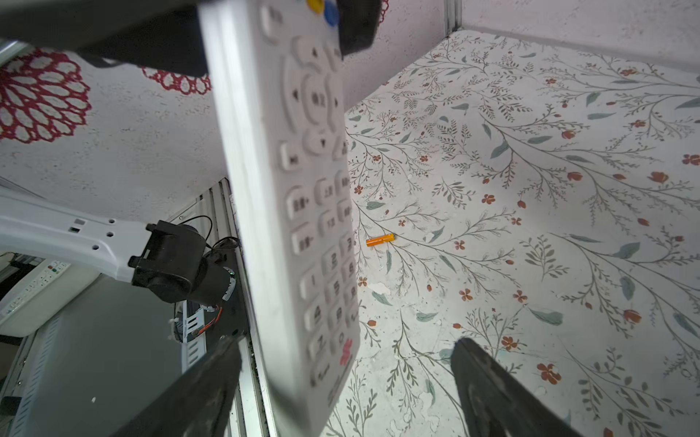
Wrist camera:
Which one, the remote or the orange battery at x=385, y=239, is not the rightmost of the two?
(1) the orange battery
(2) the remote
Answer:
(2)
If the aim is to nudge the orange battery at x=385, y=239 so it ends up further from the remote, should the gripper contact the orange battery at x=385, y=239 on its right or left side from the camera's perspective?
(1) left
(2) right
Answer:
(1)
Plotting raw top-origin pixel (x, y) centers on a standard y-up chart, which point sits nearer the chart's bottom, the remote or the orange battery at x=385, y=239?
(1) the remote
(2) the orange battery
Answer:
(1)
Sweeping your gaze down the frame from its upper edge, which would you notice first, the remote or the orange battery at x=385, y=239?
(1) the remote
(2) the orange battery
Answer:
(1)
